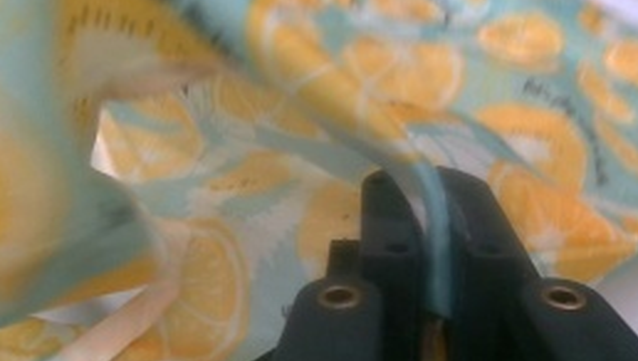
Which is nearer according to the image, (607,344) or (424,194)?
(607,344)

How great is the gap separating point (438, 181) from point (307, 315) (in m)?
0.042

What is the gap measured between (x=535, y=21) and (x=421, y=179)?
0.312 metres

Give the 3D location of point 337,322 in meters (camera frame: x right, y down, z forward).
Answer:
(0.002, 0.018, 0.066)

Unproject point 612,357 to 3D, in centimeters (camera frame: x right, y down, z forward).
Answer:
(3.2, 2.0, 5.6)

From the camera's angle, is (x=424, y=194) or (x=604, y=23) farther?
(x=604, y=23)

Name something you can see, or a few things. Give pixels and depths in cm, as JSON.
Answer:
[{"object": "fabric", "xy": [547, 63], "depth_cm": 31.8}]

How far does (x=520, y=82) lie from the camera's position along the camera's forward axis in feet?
0.977

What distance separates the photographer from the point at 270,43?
10.1 cm

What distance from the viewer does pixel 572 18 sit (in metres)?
0.369

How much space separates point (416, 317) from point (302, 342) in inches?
0.91

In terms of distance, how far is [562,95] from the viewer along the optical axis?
0.292m

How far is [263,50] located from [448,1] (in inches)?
12.02

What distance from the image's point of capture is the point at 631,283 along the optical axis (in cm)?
21.8

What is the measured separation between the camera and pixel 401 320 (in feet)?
0.253

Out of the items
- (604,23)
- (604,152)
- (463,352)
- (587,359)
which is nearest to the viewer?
(587,359)

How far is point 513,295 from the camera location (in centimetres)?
7.2

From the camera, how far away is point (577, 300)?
67 mm
